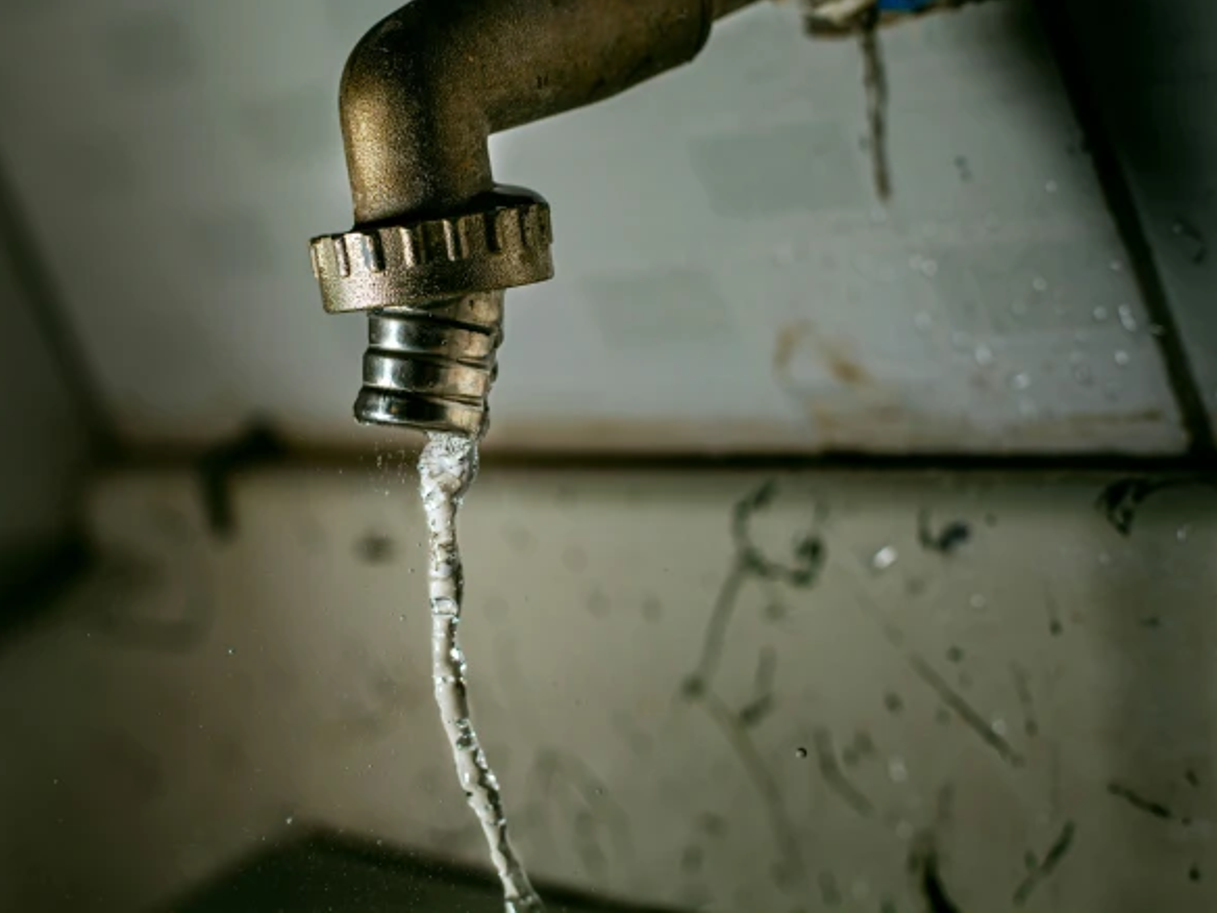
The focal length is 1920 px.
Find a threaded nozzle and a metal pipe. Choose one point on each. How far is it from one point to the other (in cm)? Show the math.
Threaded nozzle: pixel (432, 365), depth: about 25.7 cm
Metal pipe: pixel (547, 38), depth: about 26.2 cm
Gap across the image: about 4.7 cm
Depth gap = 26.2 - 25.7 = 0.5 cm
Straight-line distance = sqrt(gap across the image^2 + depth gap^2) = sqrt(4.7^2 + 0.5^2) = 4.7 cm
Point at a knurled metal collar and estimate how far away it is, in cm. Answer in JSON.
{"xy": [436, 255], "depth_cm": 24.9}
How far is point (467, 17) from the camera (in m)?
0.257
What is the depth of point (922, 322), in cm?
34.5
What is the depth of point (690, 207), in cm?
36.3
